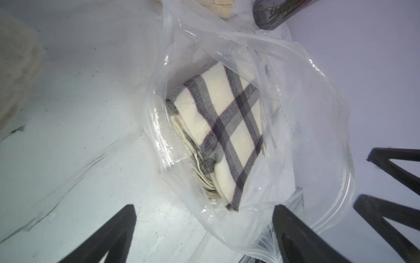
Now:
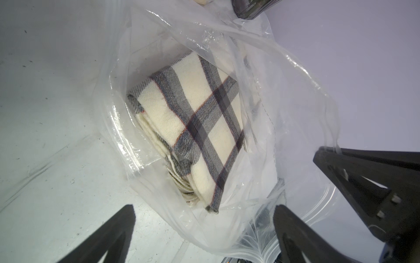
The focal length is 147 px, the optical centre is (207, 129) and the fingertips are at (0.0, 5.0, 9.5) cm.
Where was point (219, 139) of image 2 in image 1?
[240, 142]
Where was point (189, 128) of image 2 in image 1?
[214, 130]
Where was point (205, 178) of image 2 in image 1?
[227, 177]
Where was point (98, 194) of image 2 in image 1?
[138, 182]
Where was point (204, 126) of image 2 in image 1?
[227, 129]
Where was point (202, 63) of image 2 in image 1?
[227, 72]
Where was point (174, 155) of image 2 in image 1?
[199, 154]
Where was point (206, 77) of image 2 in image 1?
[229, 84]
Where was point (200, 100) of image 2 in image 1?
[224, 106]
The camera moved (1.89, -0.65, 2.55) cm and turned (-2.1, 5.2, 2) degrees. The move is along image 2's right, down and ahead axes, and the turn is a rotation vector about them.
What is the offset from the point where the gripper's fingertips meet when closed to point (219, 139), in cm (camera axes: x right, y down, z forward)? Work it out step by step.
In image 1: (240, 142)
Lens distortion: small
Corrected for the turn = (240, 142) rotated by (2.1, -5.2, -2) degrees = (226, 136)
Shift in x = 226 - 219 = 7 px, too small to triangulate
Depth by eye ≈ 32.2 cm
Right of the camera ≈ 2.6 cm
Down from the camera ≈ 2.0 cm
From the fingertips = (right, down, depth) - fingertips = (2.6, 2.0, 32.2) - (0.0, 5.0, 9.5) = (2.6, -3.0, 22.7) cm
Between the fingers? no
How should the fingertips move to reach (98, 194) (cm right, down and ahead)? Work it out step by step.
In image 1: (138, 182)
Lens distortion: small
Corrected for the turn = (138, 182) rotated by (2.1, -5.2, -2) degrees = (124, 181)
Shift in x = 124 - 98 = 26 px
Pixels from centre = 124 - 207 = -83 px
Depth = (focal length · move right - pixels from centre · move ahead) / shift = (147 · 1.89 - (-83) · 2.55) / 26 = (277.83 - (-211.65)) / 26 = 489.48 / 26 = 18.8 cm
Right of the camera ≈ -14.0 cm
Down from the camera ≈ 7.8 cm
From the fingertips = (right, down, depth) - fingertips = (-14.0, 7.8, 18.8) - (0.0, 5.0, 9.5) = (-14.0, 2.8, 9.3) cm
Between the fingers? no
